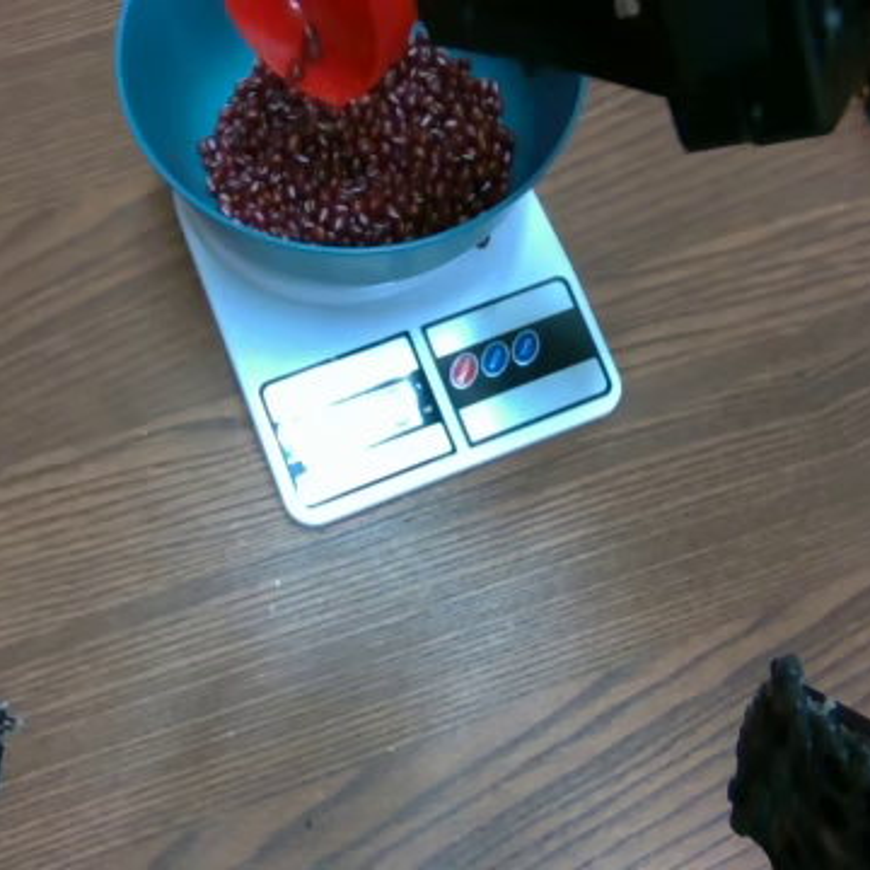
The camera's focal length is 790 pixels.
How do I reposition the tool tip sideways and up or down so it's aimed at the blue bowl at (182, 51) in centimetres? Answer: Left 7.9cm, up 7.3cm.
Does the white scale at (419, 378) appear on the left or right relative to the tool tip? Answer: Right.
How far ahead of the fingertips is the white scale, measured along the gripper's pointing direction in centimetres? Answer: Approximately 23.7cm.
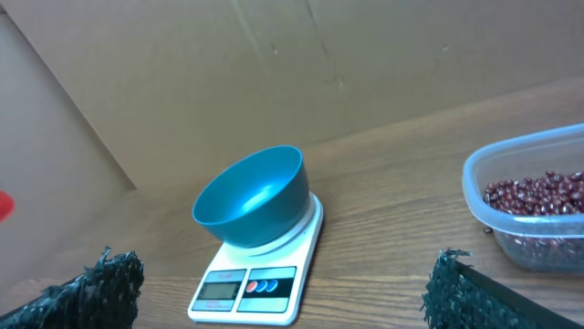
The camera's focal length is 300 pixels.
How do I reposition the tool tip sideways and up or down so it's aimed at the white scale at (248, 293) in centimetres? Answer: Left 4.9cm, down 21.1cm.
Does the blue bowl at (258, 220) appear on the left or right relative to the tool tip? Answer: Left.
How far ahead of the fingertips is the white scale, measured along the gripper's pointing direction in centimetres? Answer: Approximately 17.9cm.
